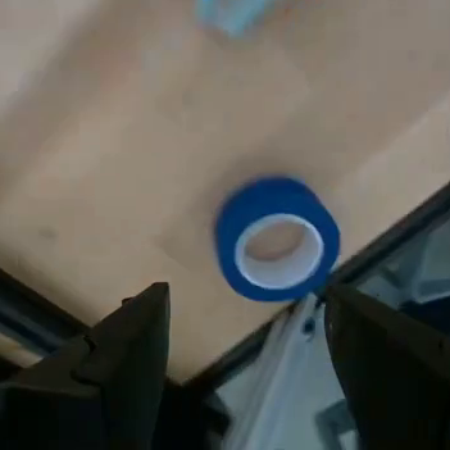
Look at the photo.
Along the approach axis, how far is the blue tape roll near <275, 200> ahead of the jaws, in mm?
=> 94 millimetres
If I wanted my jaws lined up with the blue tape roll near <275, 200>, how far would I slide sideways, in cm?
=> right by 2.3 centimetres
